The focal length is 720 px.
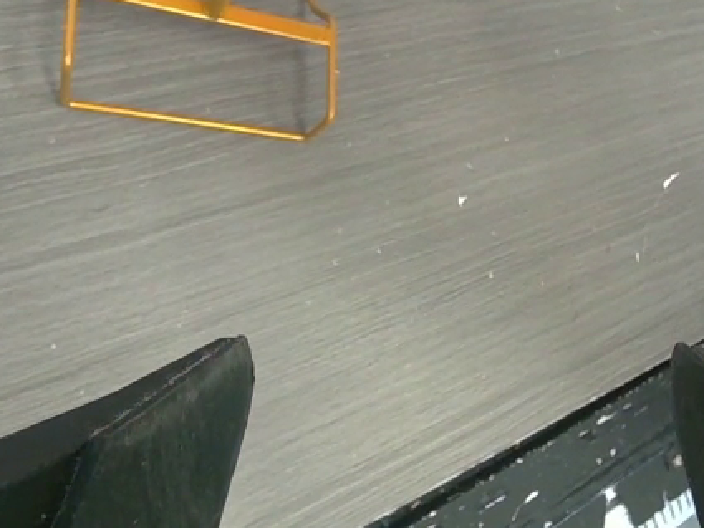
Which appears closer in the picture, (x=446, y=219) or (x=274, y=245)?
(x=274, y=245)

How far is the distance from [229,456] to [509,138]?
475 millimetres

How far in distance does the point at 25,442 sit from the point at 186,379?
0.094 ft

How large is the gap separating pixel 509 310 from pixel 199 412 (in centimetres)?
45.0

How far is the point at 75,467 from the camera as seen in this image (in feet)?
0.29

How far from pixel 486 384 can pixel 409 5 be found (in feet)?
0.97

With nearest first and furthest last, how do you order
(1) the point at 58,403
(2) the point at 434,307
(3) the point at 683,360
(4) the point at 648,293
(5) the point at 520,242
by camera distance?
1. (3) the point at 683,360
2. (1) the point at 58,403
3. (2) the point at 434,307
4. (5) the point at 520,242
5. (4) the point at 648,293

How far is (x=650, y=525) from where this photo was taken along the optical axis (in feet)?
1.89

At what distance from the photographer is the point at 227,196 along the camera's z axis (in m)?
0.48

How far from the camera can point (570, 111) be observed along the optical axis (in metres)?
0.60

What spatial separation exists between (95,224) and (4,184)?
5.0cm

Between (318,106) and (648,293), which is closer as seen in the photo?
(318,106)

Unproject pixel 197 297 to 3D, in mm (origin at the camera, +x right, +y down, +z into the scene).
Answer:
(-92, 20, 464)

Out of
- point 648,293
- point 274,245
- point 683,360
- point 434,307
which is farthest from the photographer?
point 648,293

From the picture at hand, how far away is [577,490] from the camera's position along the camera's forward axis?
552 mm

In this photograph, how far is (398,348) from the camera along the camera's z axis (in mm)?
510

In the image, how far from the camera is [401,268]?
1.700 ft

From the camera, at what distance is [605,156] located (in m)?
0.61

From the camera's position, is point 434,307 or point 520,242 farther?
point 520,242

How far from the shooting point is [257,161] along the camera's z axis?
48.8cm

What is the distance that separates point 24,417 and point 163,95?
205mm

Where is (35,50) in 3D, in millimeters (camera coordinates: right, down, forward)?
(-180, -124, 447)

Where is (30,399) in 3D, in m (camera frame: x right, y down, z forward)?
(-0.173, 0.074, 0.424)
